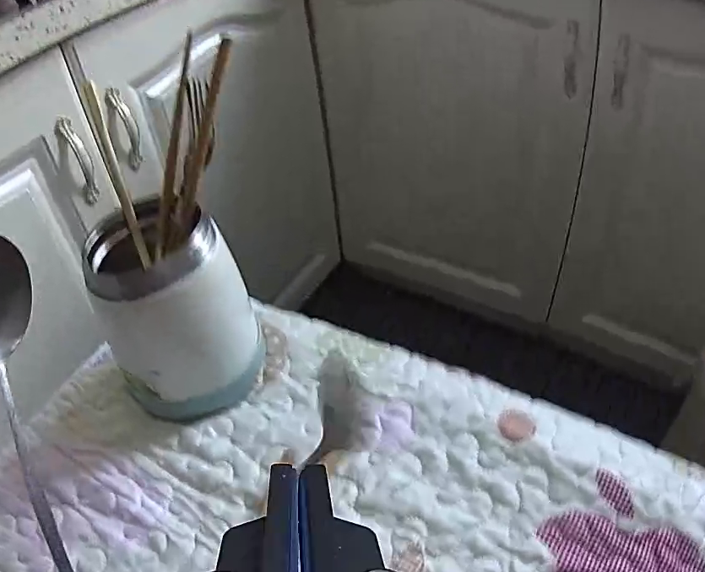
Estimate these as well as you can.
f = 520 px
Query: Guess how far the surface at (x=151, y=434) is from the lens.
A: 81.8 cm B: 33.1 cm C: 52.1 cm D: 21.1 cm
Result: B: 33.1 cm
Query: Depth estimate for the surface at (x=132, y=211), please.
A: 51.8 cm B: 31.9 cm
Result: B: 31.9 cm
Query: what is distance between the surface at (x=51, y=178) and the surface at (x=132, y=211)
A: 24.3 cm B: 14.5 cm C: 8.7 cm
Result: A: 24.3 cm
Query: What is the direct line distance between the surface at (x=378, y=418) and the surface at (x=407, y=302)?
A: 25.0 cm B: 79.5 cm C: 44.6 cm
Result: B: 79.5 cm
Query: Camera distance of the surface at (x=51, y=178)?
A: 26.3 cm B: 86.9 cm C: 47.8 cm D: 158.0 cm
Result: C: 47.8 cm
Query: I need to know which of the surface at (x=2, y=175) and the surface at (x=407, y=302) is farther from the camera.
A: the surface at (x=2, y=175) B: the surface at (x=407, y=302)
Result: B: the surface at (x=407, y=302)
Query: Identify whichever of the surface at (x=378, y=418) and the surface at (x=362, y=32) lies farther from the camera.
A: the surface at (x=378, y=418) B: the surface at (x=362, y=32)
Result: B: the surface at (x=362, y=32)
